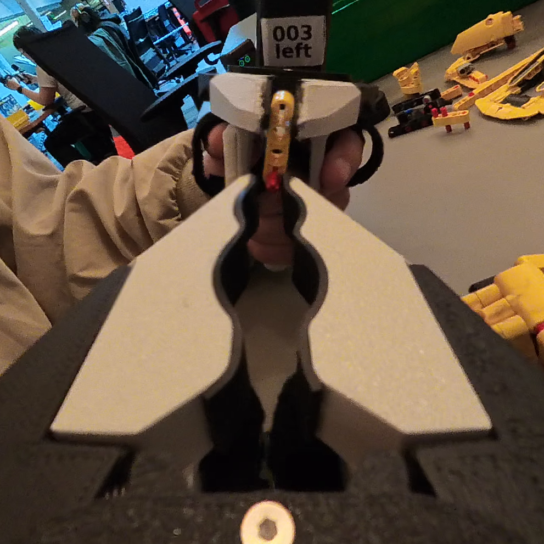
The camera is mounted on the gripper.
Looking through the camera, the surface at [144, 183] is about 37.0 cm away.
Going straight from the surface at [144, 183] to the surface at [493, 307] covers 29.5 cm.
Out of the surface at [492, 218] and the surface at [193, 308], closest to the camera is the surface at [193, 308].
The distance separating the surface at [492, 218] and the surface at [290, 371] is roughly 16.4 cm.
